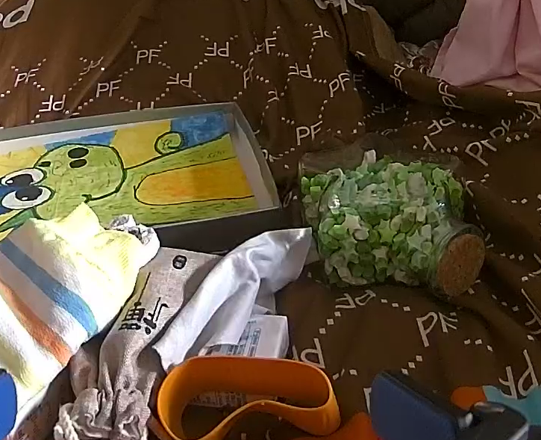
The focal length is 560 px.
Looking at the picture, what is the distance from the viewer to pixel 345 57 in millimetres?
693

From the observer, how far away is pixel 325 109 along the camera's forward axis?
2.087 ft

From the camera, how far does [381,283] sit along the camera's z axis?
41.3cm

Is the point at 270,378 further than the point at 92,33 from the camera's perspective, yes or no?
No

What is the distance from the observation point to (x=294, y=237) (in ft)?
1.332

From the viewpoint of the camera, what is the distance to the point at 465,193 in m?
0.438

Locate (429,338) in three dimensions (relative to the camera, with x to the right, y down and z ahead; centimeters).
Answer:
(10.4, 7.5, 34.4)

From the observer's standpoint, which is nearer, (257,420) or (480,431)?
(480,431)

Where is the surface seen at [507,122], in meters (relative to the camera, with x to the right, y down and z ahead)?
(0.235, -0.096, 0.506)

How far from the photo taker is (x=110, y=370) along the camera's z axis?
284 mm

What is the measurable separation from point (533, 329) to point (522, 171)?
6.81 inches

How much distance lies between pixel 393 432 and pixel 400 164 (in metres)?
0.345

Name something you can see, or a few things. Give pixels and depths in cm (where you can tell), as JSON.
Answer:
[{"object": "box", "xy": [260, 162], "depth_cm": 54.6}, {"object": "orange band", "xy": [245, 395]}, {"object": "grey drawstring pouch", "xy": [127, 355], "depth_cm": 28.6}]

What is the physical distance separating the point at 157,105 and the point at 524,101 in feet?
1.435

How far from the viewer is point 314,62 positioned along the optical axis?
0.689 m

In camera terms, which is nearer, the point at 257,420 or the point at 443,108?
the point at 257,420

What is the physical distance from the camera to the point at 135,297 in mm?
317

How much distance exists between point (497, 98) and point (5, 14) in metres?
0.733
